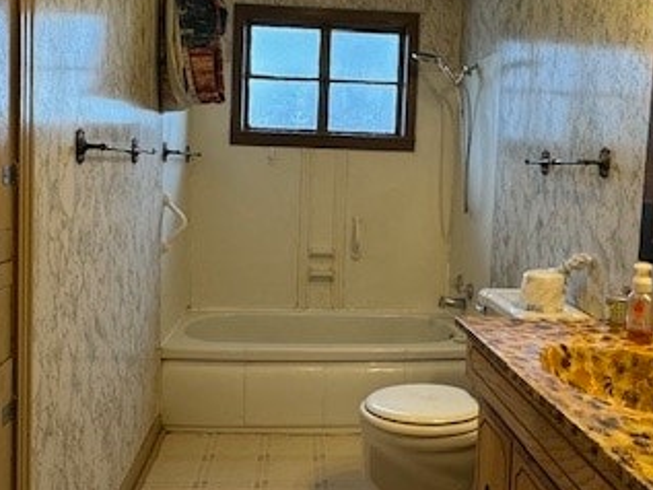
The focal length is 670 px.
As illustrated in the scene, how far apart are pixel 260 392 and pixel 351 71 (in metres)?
1.92

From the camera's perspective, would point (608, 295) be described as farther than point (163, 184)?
No

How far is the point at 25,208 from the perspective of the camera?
1389mm

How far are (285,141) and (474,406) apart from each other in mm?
2126

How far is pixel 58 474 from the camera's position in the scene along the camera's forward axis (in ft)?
5.73

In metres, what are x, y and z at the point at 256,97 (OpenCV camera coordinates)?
(-0.40, -0.86, 3.88)

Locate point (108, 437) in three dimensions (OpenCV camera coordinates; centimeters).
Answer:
(-70, 61, 223)

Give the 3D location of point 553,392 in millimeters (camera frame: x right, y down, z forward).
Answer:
(435, 279, 1291)

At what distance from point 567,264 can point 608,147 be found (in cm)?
39

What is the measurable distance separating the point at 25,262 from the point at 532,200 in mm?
1940

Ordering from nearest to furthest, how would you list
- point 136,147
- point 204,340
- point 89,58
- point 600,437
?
point 600,437, point 89,58, point 136,147, point 204,340

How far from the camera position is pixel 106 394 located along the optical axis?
219 cm

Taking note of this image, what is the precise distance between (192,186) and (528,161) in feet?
6.45

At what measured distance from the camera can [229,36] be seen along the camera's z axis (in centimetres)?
377

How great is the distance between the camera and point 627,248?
1.91m

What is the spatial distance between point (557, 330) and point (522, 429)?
0.43 metres

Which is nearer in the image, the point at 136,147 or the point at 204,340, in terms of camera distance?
the point at 136,147

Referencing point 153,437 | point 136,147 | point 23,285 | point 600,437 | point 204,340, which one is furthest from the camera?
point 204,340

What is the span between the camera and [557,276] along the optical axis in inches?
79.4

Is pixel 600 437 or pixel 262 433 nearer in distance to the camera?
pixel 600 437

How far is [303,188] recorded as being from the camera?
392 cm

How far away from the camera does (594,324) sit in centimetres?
188

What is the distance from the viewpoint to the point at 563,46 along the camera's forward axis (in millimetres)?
2405
